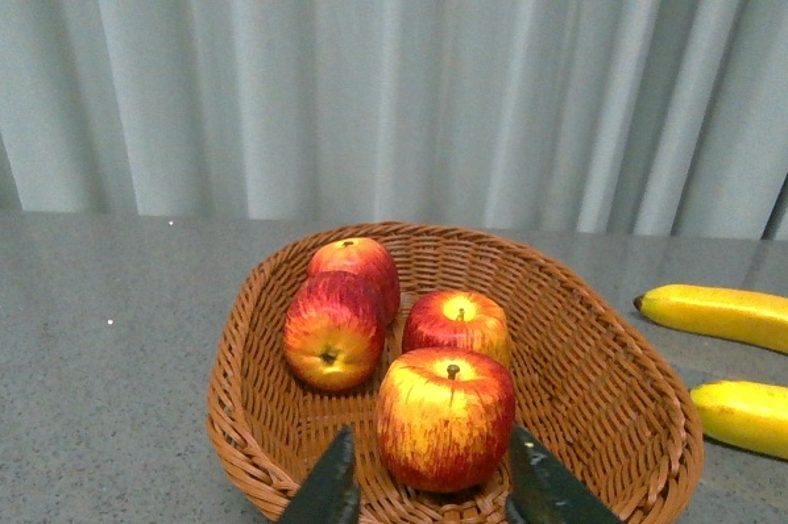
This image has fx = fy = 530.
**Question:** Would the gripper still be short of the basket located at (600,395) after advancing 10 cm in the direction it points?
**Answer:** Yes.

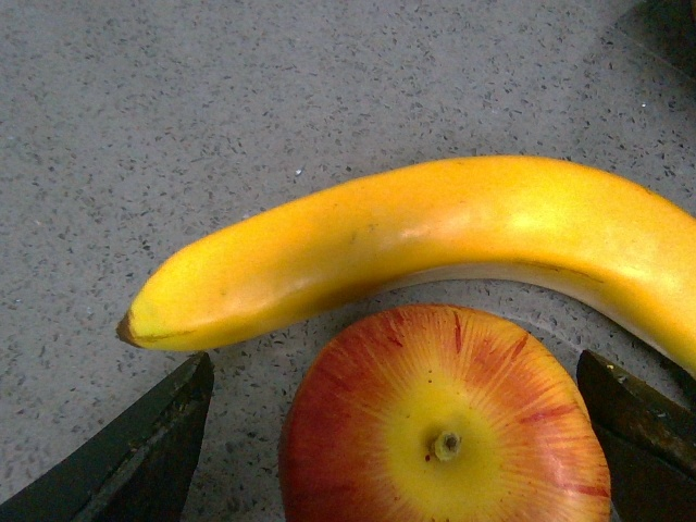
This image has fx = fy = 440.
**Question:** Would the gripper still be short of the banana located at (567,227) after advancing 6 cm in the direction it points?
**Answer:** No.

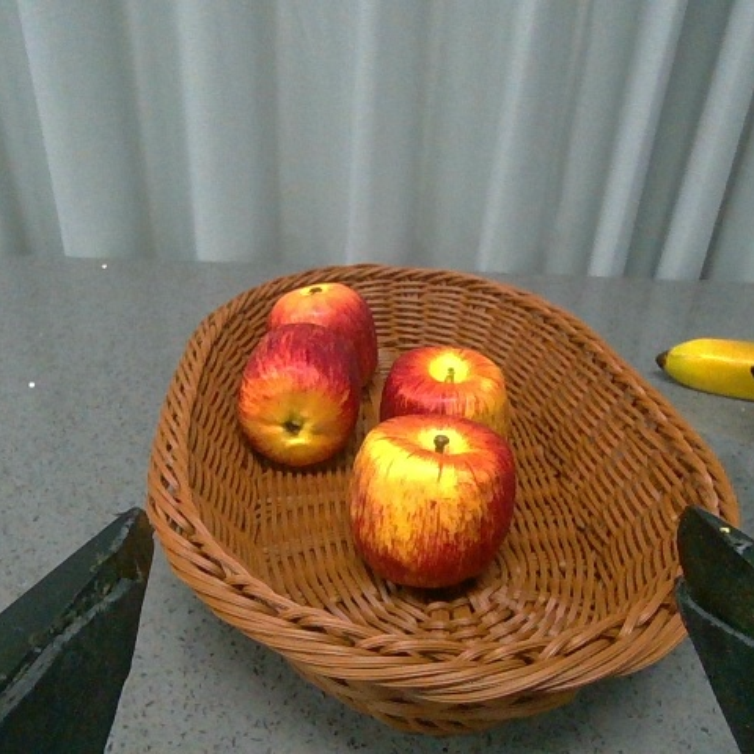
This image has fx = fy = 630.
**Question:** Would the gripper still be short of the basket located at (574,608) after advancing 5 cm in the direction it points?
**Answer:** Yes.

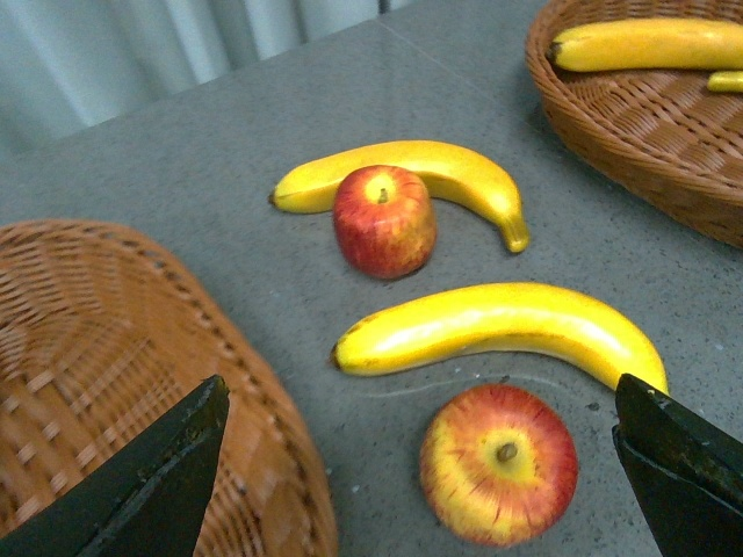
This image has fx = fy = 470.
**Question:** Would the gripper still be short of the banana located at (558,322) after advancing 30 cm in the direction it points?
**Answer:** No.

